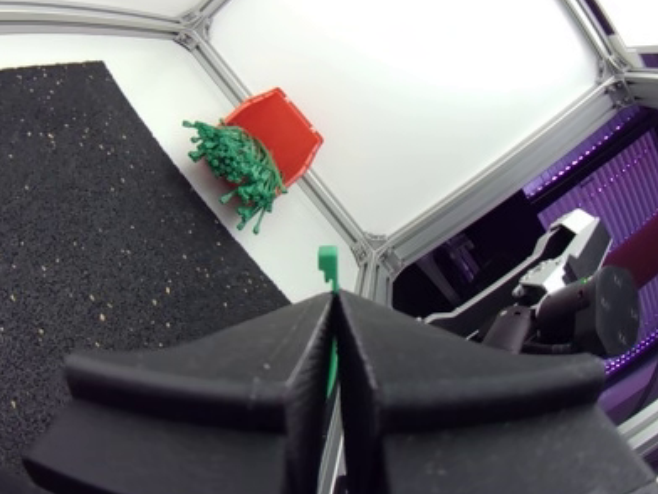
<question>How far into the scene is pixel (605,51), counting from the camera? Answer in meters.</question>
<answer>Roughly 0.60 meters from the viewpoint.</answer>
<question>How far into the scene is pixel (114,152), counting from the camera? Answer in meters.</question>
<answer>Roughly 0.40 meters from the viewpoint.</answer>
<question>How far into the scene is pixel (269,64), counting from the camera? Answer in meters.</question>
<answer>Roughly 0.78 meters from the viewpoint.</answer>
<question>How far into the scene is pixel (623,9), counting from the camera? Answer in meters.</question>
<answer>Roughly 0.46 meters from the viewpoint.</answer>
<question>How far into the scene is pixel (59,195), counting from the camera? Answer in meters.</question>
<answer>Roughly 0.31 meters from the viewpoint.</answer>
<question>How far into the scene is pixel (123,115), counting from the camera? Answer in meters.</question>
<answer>Roughly 0.44 meters from the viewpoint.</answer>
